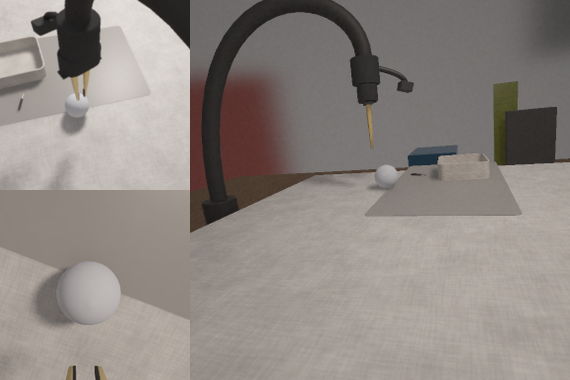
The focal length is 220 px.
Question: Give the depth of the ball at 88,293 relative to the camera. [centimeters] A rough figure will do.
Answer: 20 cm

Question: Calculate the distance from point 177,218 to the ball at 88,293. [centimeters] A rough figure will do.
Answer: 14 cm

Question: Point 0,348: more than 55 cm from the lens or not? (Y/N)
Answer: N

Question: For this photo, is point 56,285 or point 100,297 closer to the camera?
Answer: point 100,297

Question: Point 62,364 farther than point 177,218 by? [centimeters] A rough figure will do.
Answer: 4 cm

